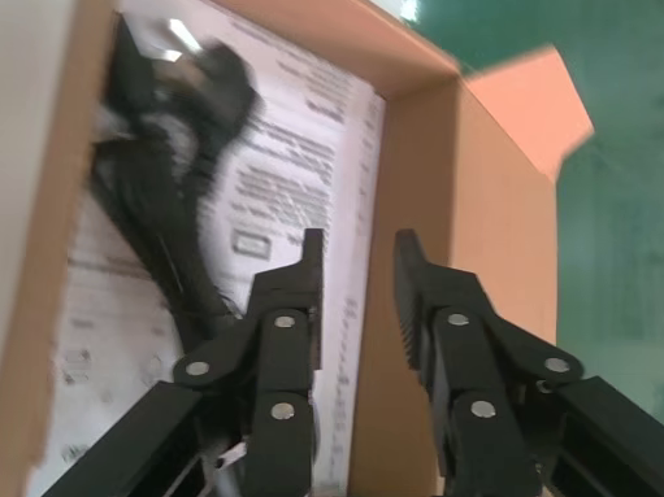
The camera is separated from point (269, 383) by 3.6 inches.
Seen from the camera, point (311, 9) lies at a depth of 9.2 inches.
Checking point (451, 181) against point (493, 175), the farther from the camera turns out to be point (493, 175).
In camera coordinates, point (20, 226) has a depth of 7.3 inches.
